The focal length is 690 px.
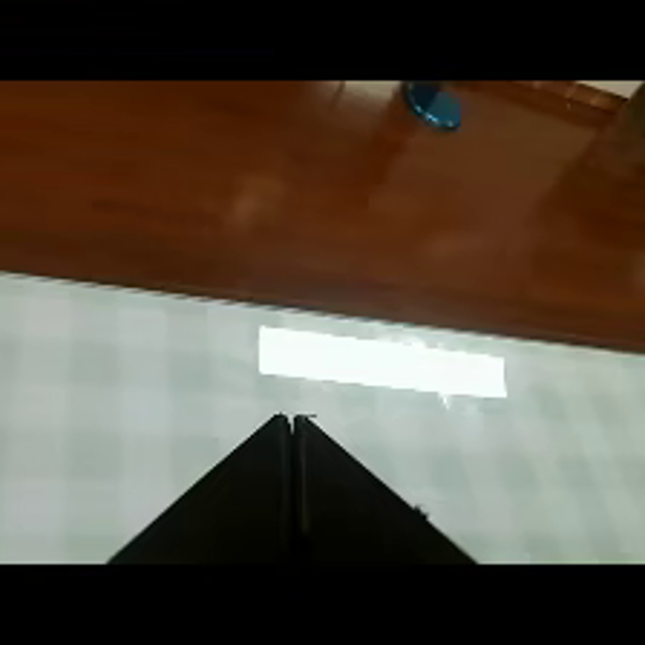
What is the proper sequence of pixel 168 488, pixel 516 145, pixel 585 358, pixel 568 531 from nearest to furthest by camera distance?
1. pixel 168 488
2. pixel 568 531
3. pixel 585 358
4. pixel 516 145

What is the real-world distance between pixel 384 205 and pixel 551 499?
14.48 inches

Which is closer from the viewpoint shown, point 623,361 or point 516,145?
point 623,361

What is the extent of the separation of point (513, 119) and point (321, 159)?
1.324ft

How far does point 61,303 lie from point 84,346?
0.043 m

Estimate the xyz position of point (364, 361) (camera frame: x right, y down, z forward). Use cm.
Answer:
(5.9, 2.5, 63.6)

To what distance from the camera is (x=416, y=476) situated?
588 millimetres

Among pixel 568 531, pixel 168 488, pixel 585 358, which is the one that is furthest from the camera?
pixel 585 358

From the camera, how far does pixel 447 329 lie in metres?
0.713

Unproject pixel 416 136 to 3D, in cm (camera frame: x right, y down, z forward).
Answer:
(15.2, -26.0, 91.0)

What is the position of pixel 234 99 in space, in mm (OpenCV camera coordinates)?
(-76, -273, 803)

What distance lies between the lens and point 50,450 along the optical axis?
48.1 cm

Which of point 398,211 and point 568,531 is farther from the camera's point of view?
point 398,211

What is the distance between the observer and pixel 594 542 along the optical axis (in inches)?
24.55

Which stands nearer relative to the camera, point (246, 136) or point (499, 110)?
point (246, 136)

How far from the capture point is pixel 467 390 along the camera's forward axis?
66.6 centimetres

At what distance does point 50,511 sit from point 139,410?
0.325ft

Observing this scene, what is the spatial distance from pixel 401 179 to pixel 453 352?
259mm

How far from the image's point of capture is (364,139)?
0.859 m

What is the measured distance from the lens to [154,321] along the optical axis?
0.574m

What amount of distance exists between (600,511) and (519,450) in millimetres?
93

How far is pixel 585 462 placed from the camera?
0.675 m

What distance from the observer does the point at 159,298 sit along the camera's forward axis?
58.5 cm
